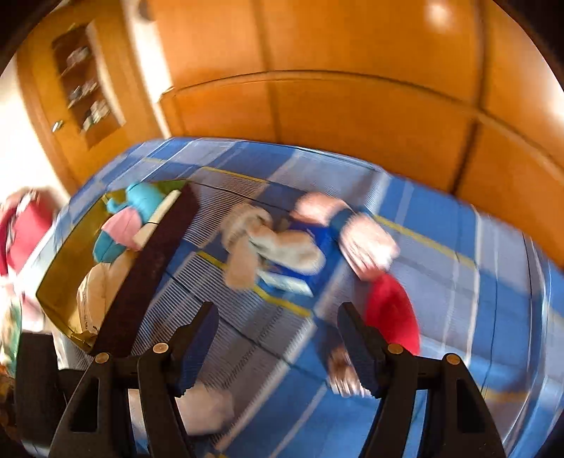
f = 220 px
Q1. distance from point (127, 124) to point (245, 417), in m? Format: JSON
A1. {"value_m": 2.046}

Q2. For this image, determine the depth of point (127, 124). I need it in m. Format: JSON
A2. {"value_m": 1.276}

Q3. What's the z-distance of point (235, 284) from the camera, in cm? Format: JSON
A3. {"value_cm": 18.2}

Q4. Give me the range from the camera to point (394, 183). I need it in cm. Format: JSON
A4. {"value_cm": 28.6}

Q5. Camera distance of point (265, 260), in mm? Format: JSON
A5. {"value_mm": 214}

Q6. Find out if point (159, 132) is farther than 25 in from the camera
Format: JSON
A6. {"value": true}

